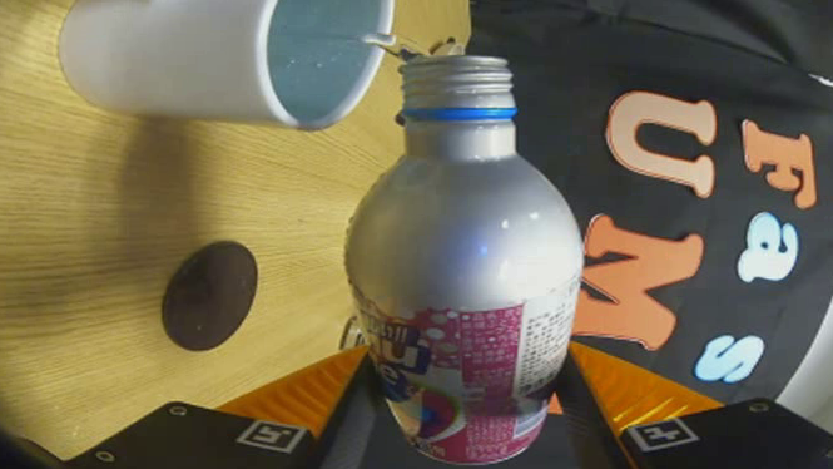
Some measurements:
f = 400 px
Query: Reading across the image the way English is read, which one comes earlier, the white mug or the silver bottle seen at [462, 236]?
[1] the silver bottle
[2] the white mug
Result: [2]
Query: To approach the silver bottle seen at [462, 236] from the side away from the white mug, do I come in from the right or left, in the camera view?
[1] left
[2] right
Result: [2]
Query: Using top-left origin pixel coordinates, which of the silver bottle seen at [462, 236] or the white mug has the maximum vertical coordinate?
[1] the silver bottle
[2] the white mug
Result: [1]
